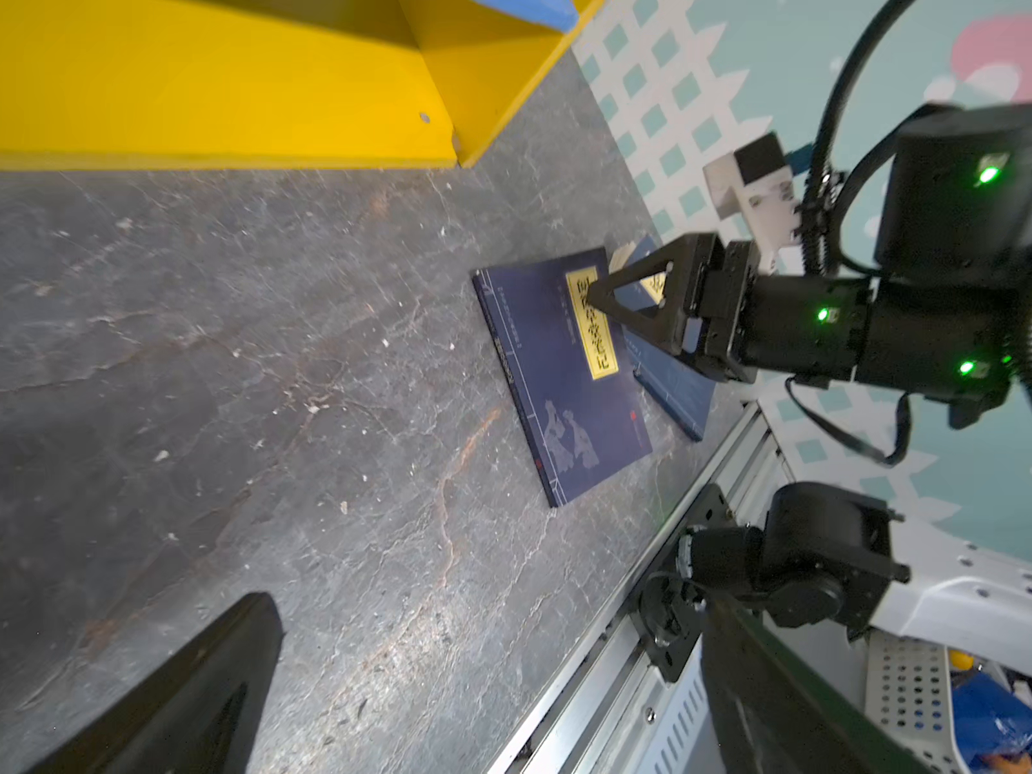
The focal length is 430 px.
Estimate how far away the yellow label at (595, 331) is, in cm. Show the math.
Actual size: about 9.5 cm
Opposite edges: (580, 270), (607, 375)
Size in pixels = sqrt((607 - 580)^2 + (375 - 270)^2) = 108 px
Depth = focal length * actual size / size in pixels = 430 * 9.5 / 108 = 37.8 cm
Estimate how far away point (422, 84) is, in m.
0.370
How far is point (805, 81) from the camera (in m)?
0.485
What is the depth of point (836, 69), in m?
0.466
